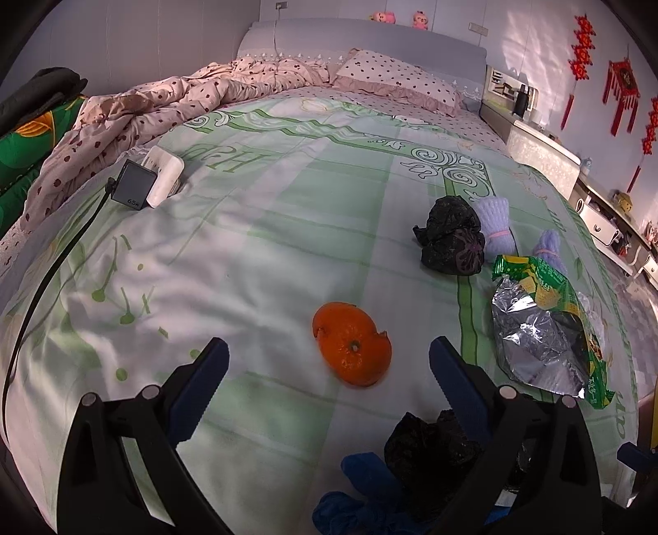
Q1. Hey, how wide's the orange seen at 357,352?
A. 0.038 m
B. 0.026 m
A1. A. 0.038 m

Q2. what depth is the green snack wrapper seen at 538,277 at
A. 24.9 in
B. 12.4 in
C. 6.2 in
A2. C. 6.2 in

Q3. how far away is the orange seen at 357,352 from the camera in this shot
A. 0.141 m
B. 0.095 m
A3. A. 0.141 m

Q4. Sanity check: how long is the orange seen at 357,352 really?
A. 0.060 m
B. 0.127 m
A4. A. 0.060 m

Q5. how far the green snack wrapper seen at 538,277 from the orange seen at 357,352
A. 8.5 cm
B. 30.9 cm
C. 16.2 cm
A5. C. 16.2 cm

